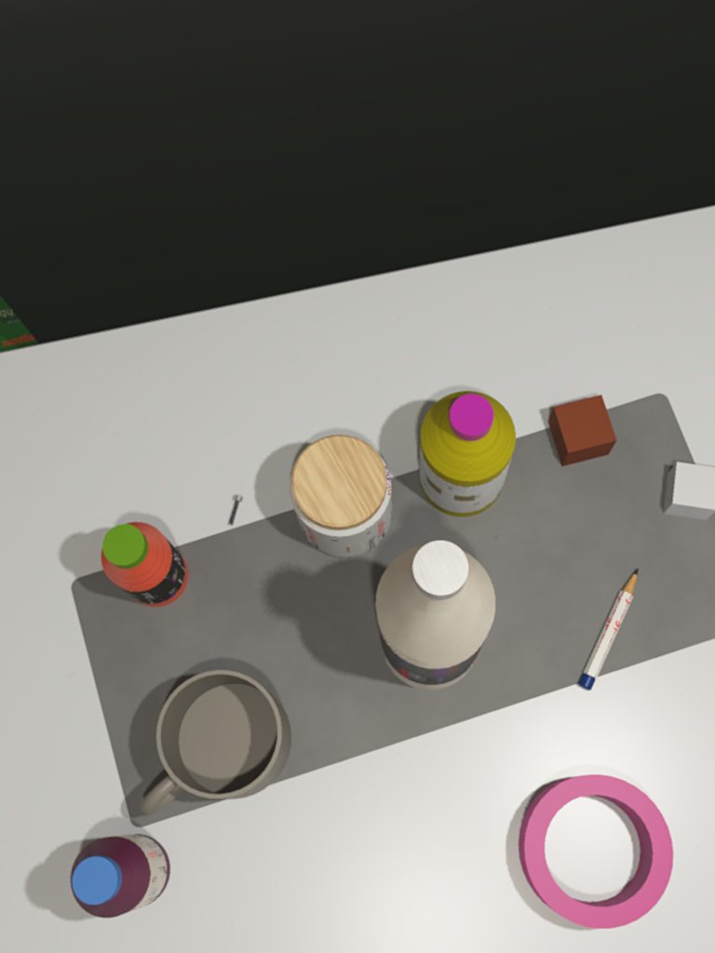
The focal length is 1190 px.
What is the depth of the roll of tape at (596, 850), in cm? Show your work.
True size ≈ 10.4 cm
Edge pixels: (596, 774), (596, 928)
Size in the image = 928 - 774 = 154 px
Depth = focal length × true size / size in the image = 1190 × 10.4 / 154 = 80.4 cm
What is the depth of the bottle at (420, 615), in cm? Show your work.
True size ≈ 7.3 cm
Edge pixels: (377, 615), (493, 615)
Size in the image = 493 - 377 = 116 px
Depth = focal length × true size / size in the image = 1190 × 7.3 / 116 = 74.9 cm
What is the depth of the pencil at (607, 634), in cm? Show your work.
True size ≈ 10.4 cm
Edge pixels: (584, 687), (637, 569)
Size in the image = √((637 - 584)² + (687 - 569)²) = 129 px
Depth = focal length × true size / size in the image = 1190 × 10.4 / 129 = 95.9 cm
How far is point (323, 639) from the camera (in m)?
0.938
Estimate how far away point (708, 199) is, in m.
1.508
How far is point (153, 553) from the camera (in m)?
0.861
